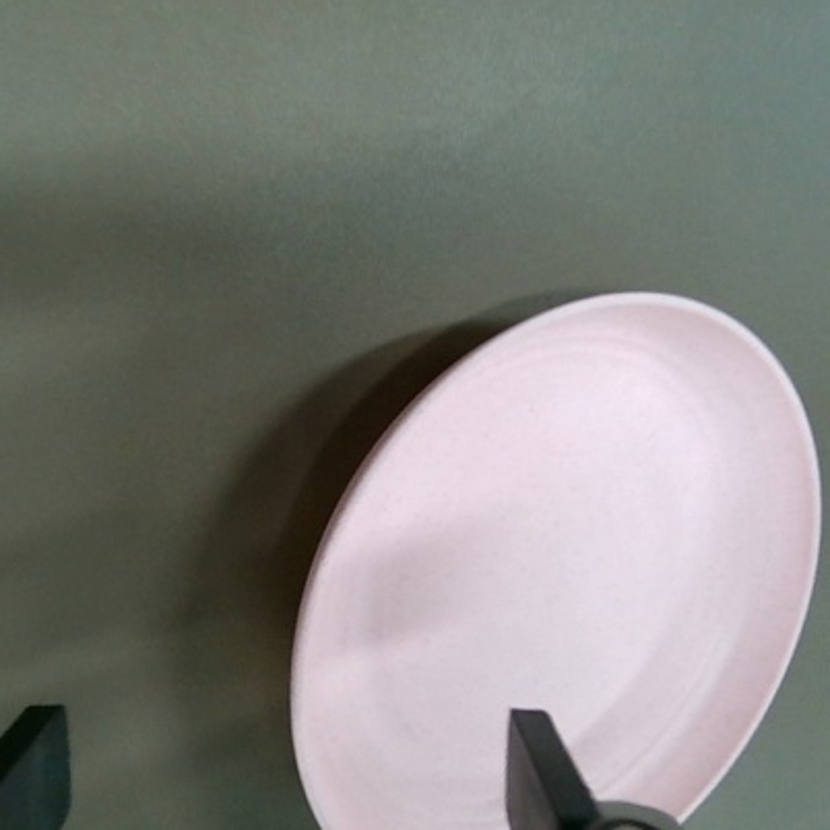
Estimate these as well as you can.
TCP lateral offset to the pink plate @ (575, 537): right by 8.9 cm
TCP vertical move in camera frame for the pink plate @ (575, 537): up
